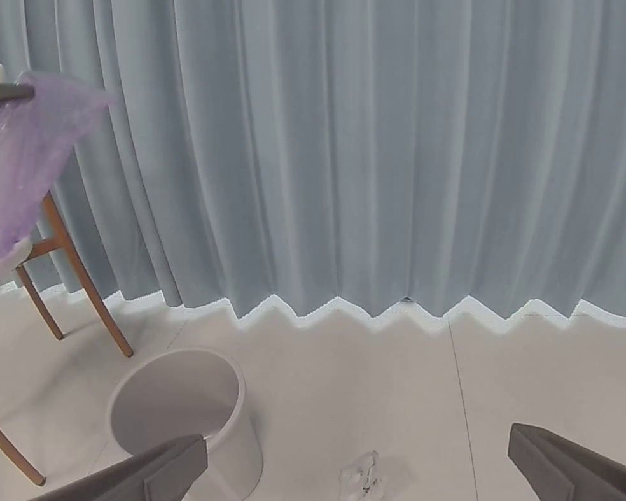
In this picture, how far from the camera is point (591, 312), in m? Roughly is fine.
approx. 0.74 metres
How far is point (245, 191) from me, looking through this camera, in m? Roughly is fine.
approx. 0.84 metres
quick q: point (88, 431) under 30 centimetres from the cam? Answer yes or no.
no
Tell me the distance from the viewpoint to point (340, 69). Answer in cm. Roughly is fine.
approx. 65 centimetres
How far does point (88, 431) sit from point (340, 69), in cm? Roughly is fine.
approx. 101 centimetres
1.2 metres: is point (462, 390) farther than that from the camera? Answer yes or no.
no
